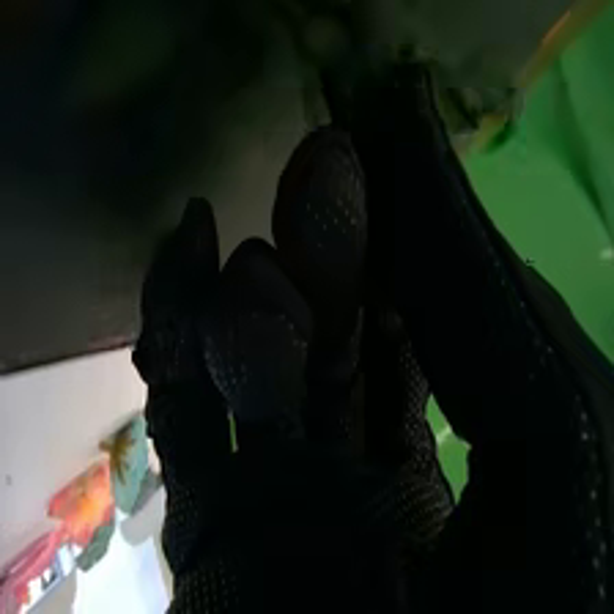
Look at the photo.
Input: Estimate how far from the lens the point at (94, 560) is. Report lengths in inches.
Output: 13.0in
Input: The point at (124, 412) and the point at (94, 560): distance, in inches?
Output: 8.1in
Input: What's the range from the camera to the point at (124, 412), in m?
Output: 0.201m
